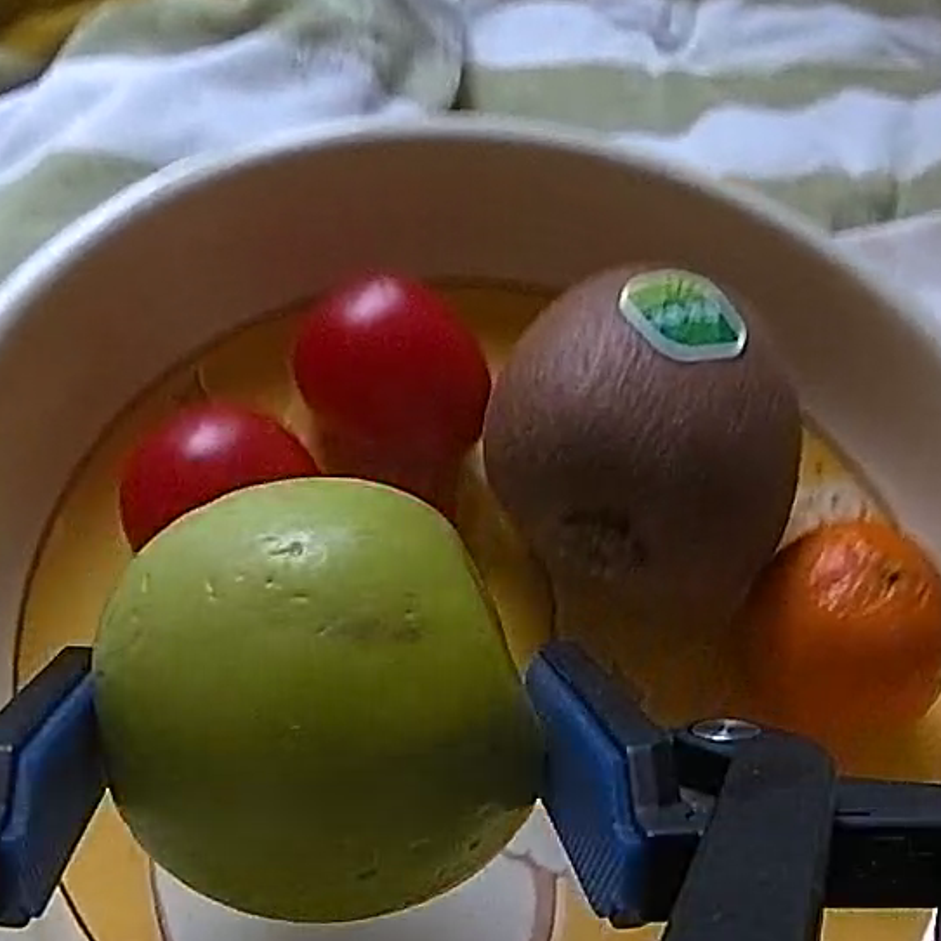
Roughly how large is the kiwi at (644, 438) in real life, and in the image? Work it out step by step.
True span ≈ 5.1 cm
Edge pixels: (603, 592), (690, 272)
Span in pixels = √((690 - 603)² + (592 - 272)²) = 332 px
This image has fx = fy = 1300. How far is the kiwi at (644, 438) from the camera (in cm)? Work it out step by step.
Depth = focal length · true span / span in pixels = 1300 · 5.1 / 332 = 20.0 cm
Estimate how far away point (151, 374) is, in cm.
21.4
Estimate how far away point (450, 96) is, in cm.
54.4
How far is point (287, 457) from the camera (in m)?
0.189
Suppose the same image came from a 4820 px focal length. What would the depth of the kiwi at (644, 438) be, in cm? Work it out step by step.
Depth = focal length · true span / span in pixels = 4820 · 5.1 / 332 = 74.0 cm
